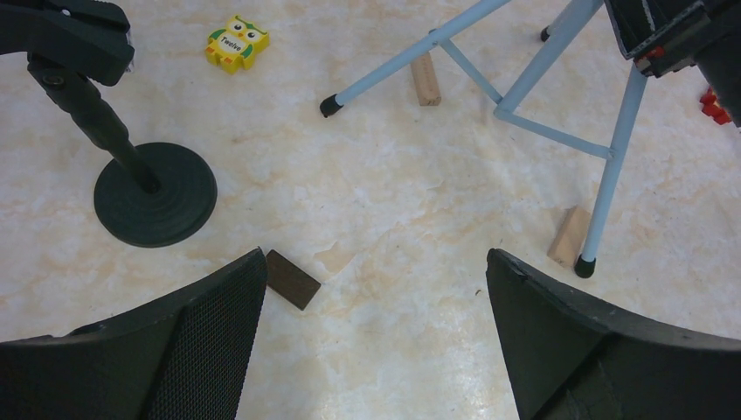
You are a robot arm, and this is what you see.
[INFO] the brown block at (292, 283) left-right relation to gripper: left
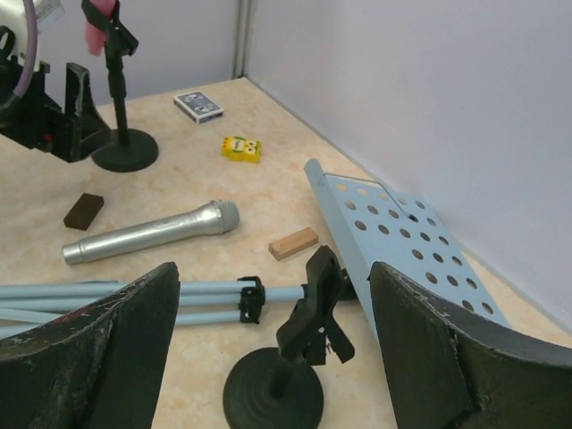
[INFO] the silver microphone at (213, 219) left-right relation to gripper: left
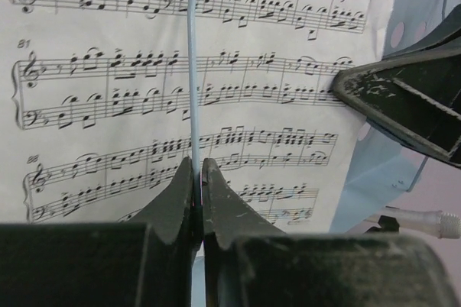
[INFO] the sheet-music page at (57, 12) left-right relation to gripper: left
